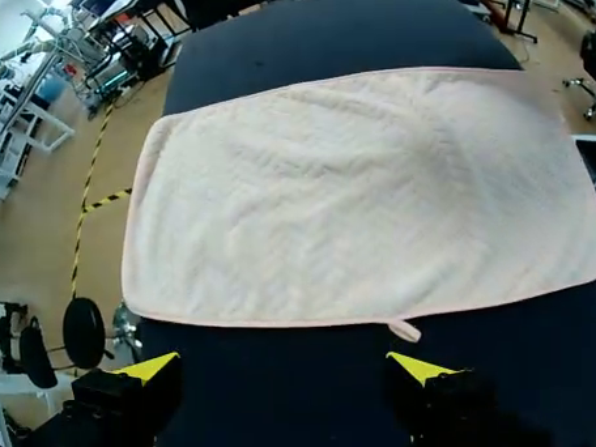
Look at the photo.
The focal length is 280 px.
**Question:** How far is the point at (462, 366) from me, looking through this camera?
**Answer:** 9 in

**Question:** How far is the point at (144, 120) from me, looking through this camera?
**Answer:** 62 in

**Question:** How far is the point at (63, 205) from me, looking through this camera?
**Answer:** 61 in

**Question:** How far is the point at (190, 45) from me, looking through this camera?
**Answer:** 20 in

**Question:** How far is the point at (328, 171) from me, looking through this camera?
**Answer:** 13 in

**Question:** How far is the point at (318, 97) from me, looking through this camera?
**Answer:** 14 in

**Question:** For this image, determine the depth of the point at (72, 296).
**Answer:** 49 in

